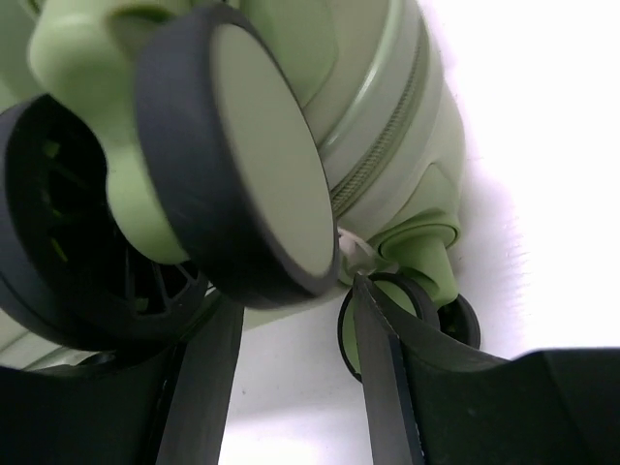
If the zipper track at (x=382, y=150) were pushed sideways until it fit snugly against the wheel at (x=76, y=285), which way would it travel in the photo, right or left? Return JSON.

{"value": "left"}

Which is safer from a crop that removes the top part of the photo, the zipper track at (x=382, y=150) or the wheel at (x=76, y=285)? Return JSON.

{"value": "the wheel"}

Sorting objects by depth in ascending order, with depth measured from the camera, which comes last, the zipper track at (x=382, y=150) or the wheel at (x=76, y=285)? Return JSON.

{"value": "the zipper track"}

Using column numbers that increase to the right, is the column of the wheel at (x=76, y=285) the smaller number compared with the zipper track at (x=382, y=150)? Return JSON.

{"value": "yes"}

